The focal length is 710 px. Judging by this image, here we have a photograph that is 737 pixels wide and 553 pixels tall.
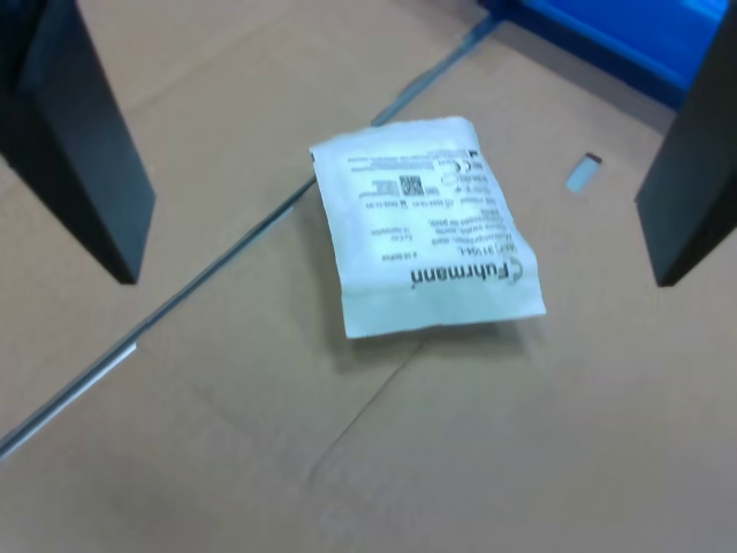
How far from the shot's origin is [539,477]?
0.774 ft

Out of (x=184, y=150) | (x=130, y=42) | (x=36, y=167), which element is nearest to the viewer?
(x=36, y=167)

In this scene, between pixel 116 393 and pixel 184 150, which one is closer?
pixel 116 393

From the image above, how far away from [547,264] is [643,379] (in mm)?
56

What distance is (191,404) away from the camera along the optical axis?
229 millimetres

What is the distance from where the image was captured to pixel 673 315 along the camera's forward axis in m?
0.282

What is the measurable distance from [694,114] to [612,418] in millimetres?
175

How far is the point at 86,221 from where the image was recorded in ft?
0.319

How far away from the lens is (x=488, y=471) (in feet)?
0.767

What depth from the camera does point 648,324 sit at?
278mm

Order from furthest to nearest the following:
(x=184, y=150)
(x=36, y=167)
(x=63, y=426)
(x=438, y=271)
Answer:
(x=184, y=150)
(x=438, y=271)
(x=63, y=426)
(x=36, y=167)

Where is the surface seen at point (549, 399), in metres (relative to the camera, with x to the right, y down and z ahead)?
(0.063, 0.044, 0.252)

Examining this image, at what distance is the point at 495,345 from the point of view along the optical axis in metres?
0.261

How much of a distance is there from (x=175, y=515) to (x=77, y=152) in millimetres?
148

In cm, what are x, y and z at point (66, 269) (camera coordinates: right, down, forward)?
(-10.6, -0.2, 24.8)

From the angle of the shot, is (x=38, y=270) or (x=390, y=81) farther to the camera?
(x=390, y=81)

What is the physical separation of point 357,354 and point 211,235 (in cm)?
7.2

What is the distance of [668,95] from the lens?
1.138 feet

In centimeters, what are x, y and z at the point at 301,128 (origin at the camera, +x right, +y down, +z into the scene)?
(-3.0, -6.3, 30.4)

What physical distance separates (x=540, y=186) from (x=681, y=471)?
0.127m

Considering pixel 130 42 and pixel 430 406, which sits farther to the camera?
pixel 130 42

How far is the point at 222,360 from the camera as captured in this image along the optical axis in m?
0.239

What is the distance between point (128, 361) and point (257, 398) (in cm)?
4.4
